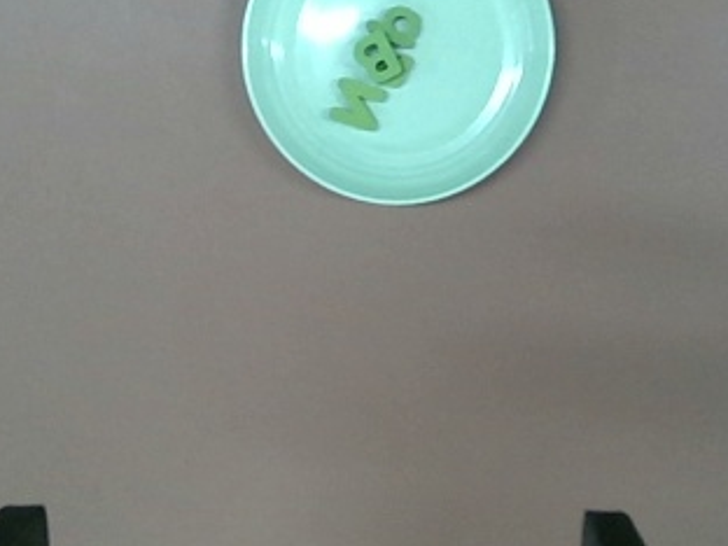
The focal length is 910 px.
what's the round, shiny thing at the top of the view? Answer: a plate
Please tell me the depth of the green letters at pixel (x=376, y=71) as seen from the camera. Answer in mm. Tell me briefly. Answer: Close to 584 millimeters.
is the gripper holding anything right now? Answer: no, the gripper is open and isn't holding anything.
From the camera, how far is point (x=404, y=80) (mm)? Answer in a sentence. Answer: I'd say 593 millimeters.
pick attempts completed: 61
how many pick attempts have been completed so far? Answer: 61 pick attempts
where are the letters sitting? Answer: on the plate
